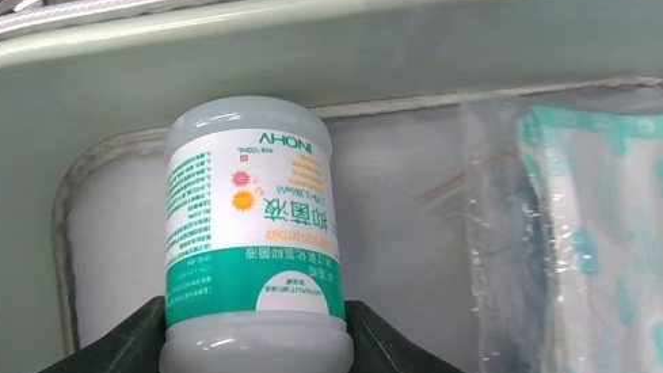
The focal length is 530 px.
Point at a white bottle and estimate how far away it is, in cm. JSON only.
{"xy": [259, 350], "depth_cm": 10.6}
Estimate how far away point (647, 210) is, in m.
0.140
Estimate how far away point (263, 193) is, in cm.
11.8
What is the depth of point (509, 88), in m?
0.149
